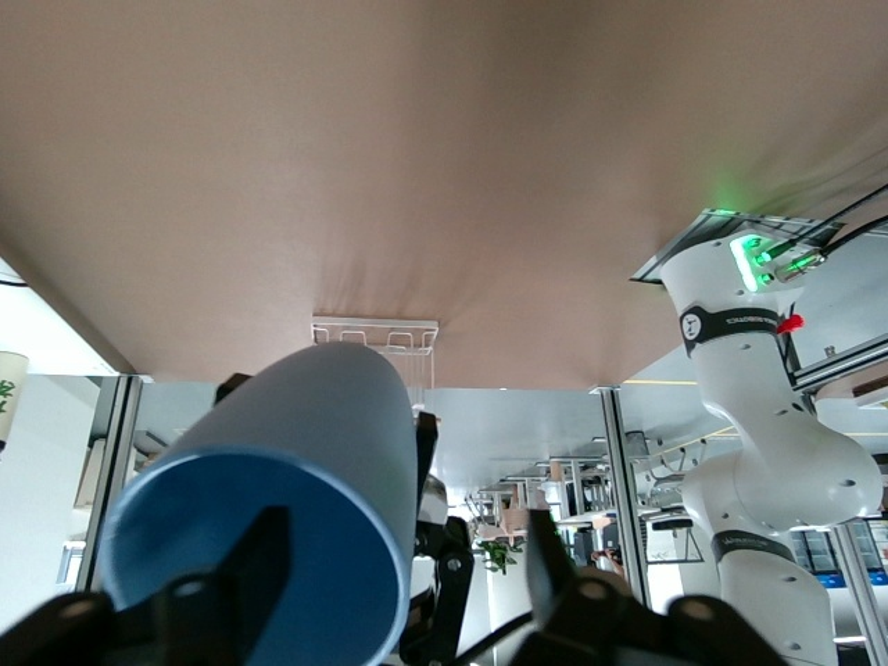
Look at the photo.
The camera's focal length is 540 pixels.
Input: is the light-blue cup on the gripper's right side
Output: nope
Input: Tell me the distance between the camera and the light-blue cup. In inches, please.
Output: Around 5.6 inches.
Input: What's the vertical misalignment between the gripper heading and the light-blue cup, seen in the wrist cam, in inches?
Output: Nudge it 1.3 inches up.
